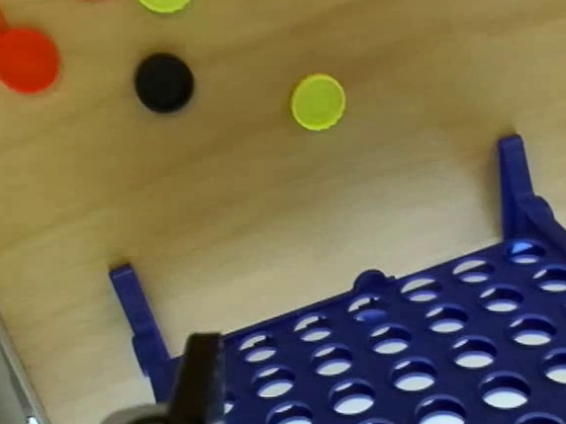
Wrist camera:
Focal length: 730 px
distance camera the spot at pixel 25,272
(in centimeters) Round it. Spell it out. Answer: Forty-three centimetres
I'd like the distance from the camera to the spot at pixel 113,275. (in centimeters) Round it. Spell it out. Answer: Forty-four centimetres
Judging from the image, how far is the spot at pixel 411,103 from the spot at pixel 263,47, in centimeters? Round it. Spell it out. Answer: Ten centimetres
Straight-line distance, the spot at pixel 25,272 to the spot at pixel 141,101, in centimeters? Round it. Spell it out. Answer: Thirteen centimetres
